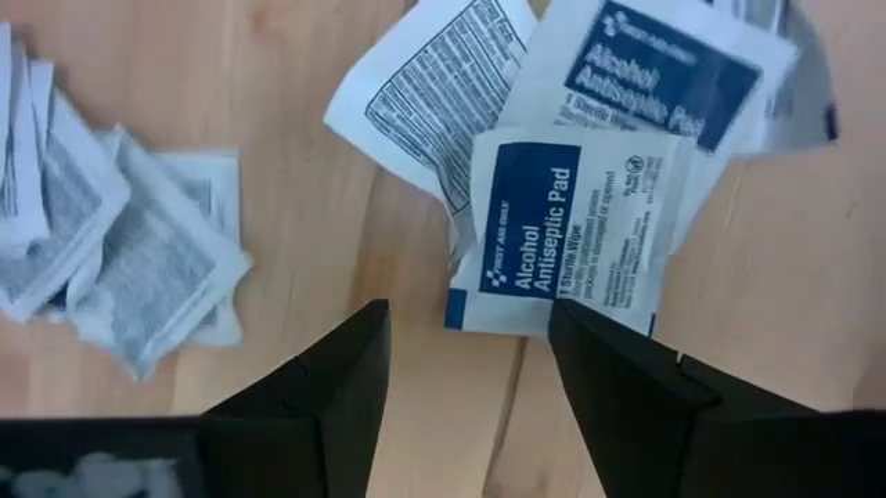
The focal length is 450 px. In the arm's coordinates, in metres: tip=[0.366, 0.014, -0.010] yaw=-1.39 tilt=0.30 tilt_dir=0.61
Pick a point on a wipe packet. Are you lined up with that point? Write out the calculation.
Wipe packet: pixel (576, 188)
Spot straight below the gripper: (483, 324)
Offset right in the picture ≈ 0.020 m
Offset up in the picture ≈ 0.033 m
Picture right, in the arm's axes = (cos(yaw), sin(yaw)) = (cos(-1.39), sin(-1.39)) = (0.180, -0.984)
Picture up, in the arm's axes = (-sin(yaw), cos(yaw)) = (0.984, 0.180)
Move = offset right × picture right + offset up × picture up = 0.020 × (0.180, -0.984) + 0.033 × (0.984, 0.180) = (0.036, -0.014) m
Goal = tip + move = (0.366, 0.014) + (0.036, -0.014) = (0.402, 0.000) m
Length of the move = √(0.036² + (-0.014)²) = 0.039 m
Lined up (within 0.02 m)? 0.039 ≥ 0.02, so no
